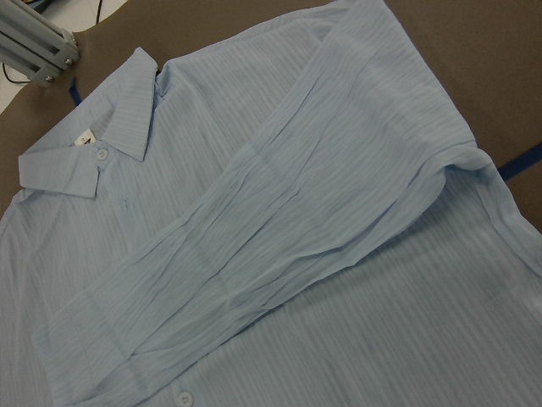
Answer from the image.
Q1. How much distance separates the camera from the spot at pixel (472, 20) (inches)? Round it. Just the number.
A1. 12

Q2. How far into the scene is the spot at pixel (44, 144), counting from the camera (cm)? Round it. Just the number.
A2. 46

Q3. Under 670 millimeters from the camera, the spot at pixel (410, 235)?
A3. yes

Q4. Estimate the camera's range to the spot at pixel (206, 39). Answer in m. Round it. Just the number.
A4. 0.40

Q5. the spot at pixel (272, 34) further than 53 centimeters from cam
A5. no

